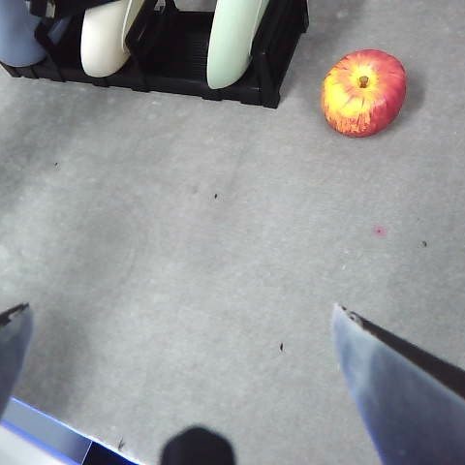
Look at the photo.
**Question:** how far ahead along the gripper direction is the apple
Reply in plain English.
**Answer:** The remaining forward travel before the fingers are even with the apple is 27.7 centimetres.

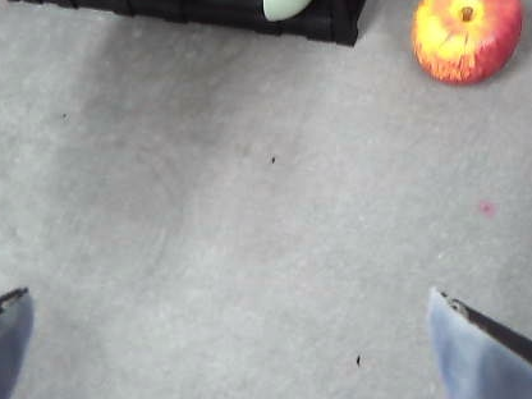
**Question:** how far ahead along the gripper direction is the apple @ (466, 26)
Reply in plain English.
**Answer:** The remaining forward travel before the fingers are even with the apple @ (466, 26) is 27.9 centimetres.

